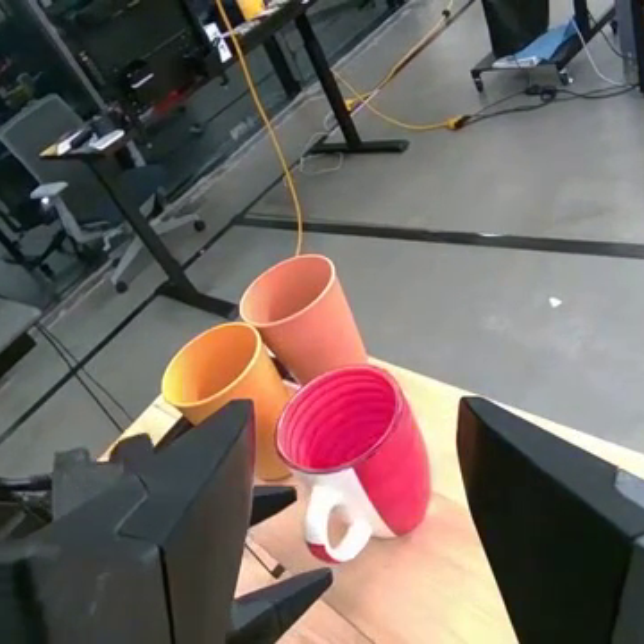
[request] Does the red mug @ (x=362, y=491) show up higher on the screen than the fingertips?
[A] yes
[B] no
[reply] [B] no
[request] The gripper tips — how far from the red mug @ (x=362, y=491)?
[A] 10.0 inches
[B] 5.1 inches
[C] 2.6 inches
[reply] [A] 10.0 inches
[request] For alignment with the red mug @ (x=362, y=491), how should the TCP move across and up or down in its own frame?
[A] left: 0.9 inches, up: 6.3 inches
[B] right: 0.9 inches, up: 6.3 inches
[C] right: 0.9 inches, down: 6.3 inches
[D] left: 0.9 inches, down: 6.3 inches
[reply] [C] right: 0.9 inches, down: 6.3 inches
